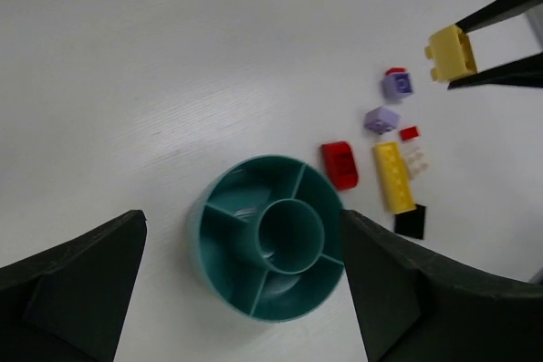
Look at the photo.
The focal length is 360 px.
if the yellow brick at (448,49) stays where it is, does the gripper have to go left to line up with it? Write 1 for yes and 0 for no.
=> 0
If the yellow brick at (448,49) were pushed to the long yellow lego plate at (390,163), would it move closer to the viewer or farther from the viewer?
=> farther
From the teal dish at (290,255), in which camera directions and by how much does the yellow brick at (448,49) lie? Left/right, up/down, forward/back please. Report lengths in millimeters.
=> right: 93; up: 159; back: 110
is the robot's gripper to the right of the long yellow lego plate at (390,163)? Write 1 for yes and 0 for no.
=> 0
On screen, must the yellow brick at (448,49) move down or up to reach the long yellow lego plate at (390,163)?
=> down
